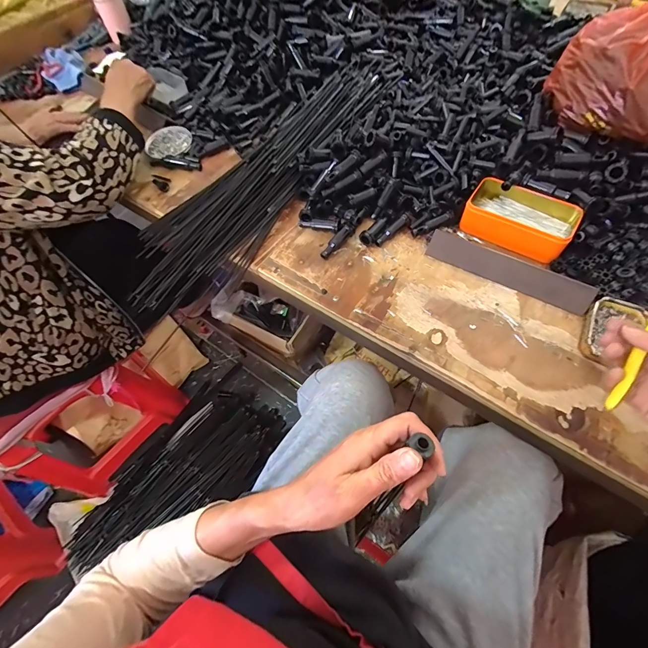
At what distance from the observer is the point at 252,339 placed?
43.81 inches

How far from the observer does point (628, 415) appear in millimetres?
389

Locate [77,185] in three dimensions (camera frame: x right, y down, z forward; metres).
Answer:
(-0.373, -0.210, 0.532)

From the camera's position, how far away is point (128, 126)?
2.032ft

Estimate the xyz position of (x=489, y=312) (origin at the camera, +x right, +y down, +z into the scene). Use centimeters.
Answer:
(22.1, -1.5, 46.9)

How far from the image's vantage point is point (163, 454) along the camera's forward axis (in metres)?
1.06

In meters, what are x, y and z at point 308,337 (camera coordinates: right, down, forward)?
(-0.050, 0.043, 1.114)

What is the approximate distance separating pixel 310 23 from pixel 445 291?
65.4cm

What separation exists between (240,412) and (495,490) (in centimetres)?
82.8

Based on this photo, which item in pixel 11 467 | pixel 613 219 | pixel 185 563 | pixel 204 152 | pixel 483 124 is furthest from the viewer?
pixel 11 467

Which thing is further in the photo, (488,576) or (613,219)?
(613,219)

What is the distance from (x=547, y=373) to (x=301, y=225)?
0.40 metres

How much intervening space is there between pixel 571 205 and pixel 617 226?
0.07 m

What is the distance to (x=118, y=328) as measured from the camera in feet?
2.56

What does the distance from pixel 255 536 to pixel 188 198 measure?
0.55 m

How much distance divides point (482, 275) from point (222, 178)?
0.46 meters

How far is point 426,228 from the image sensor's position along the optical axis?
1.746ft

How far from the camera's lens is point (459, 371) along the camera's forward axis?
433 mm

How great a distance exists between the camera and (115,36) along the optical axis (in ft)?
2.96

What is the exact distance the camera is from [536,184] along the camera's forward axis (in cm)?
49.8

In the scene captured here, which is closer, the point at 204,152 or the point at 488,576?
the point at 488,576

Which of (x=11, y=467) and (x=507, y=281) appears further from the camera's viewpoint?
(x=11, y=467)

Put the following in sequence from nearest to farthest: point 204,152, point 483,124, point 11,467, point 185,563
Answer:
point 185,563 < point 483,124 < point 204,152 < point 11,467
